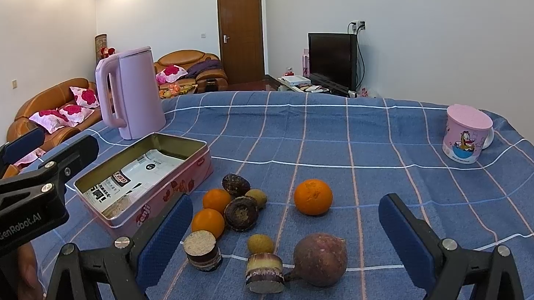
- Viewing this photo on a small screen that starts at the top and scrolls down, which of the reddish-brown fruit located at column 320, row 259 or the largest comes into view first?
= the largest
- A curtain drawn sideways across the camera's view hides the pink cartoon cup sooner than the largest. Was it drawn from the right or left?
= right
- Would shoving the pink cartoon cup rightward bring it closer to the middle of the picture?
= no
